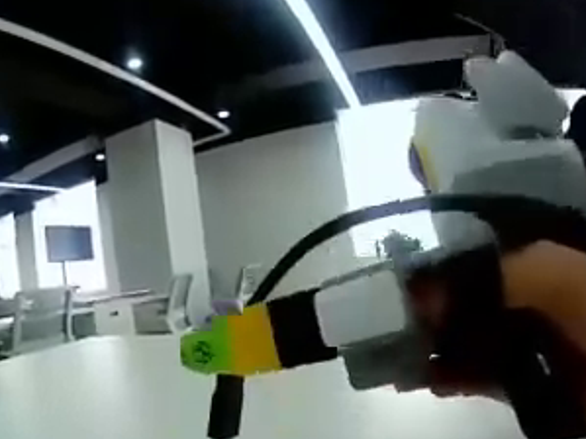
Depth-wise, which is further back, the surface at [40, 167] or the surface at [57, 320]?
The surface at [40, 167]

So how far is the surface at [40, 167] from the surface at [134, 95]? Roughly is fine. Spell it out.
Two hundred eleven centimetres

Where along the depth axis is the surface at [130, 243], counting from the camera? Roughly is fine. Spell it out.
Four hundred seventeen centimetres

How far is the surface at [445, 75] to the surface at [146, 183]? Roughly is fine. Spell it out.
Three hundred forty-one centimetres

